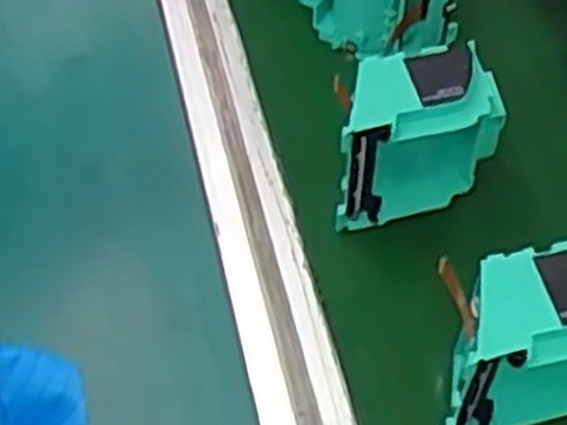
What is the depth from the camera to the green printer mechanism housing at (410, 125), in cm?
43.6
